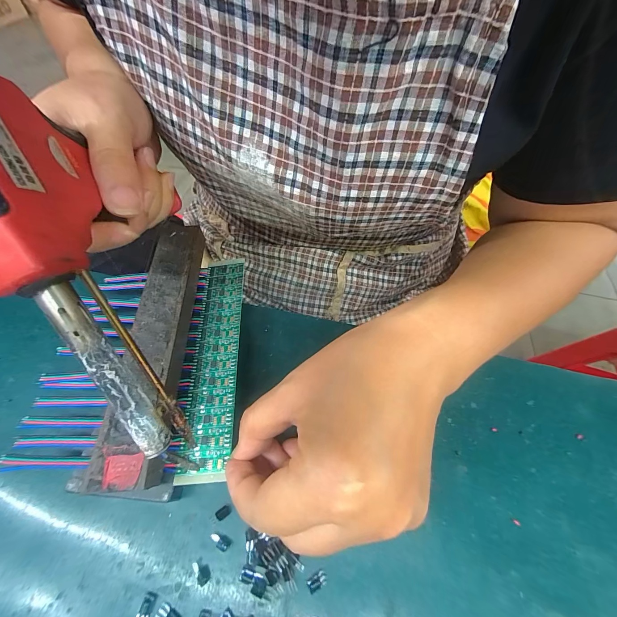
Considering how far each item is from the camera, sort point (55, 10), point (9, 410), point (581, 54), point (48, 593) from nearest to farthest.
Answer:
point (581, 54)
point (48, 593)
point (9, 410)
point (55, 10)

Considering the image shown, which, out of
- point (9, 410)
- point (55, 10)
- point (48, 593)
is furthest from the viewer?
point (55, 10)

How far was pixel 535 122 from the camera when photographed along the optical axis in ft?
0.455

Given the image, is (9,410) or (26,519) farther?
(9,410)

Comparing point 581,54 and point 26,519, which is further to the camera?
point 26,519

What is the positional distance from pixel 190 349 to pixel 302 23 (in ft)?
0.618

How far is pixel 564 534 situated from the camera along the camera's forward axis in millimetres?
161

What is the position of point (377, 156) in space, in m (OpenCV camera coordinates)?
(0.036, -0.079, 0.143)

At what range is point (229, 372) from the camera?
188mm

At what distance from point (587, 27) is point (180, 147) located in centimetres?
21.1

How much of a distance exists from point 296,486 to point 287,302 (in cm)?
21.5

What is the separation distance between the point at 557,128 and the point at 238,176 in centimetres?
17.8

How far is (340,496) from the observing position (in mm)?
91

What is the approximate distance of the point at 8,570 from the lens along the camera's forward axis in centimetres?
14.8

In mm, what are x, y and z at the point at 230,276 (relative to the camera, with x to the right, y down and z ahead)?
(-66, -26, 232)

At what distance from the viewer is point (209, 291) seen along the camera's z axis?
22.7 cm

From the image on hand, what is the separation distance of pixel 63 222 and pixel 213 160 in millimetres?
99

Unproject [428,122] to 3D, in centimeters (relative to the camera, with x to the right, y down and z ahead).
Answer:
(5.7, -8.8, 13.1)

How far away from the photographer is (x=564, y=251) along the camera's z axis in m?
0.184

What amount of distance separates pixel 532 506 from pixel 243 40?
0.992 feet

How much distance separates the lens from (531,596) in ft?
0.477

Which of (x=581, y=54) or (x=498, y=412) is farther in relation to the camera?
(x=498, y=412)

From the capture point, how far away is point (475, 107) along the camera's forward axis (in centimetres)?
12.1
